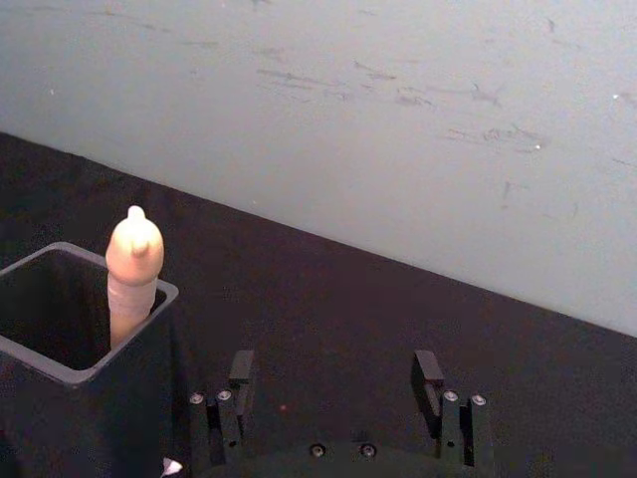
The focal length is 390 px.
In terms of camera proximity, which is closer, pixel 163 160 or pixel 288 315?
pixel 288 315

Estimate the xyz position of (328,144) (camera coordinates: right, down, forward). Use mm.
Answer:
(13, -97, 403)

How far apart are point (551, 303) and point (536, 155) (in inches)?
6.41

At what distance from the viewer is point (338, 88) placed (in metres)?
0.373

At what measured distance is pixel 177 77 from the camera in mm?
421

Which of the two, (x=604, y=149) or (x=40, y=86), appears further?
(x=40, y=86)

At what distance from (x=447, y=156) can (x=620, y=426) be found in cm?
25.6

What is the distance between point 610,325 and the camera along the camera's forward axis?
401mm

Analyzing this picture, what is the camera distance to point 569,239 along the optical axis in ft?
1.217

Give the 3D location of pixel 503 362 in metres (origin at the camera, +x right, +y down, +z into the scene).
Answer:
(0.157, 0.104, 0.326)

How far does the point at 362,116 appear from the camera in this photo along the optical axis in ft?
1.241

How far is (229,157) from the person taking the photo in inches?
17.67

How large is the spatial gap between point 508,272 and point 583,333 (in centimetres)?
8.6

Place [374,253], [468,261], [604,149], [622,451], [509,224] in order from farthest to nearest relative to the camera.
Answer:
[374,253], [468,261], [509,224], [604,149], [622,451]

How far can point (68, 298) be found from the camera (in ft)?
0.575

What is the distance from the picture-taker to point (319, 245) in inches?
16.74

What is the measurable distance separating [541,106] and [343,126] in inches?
6.85

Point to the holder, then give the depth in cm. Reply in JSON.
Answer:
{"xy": [85, 378], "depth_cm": 12.4}
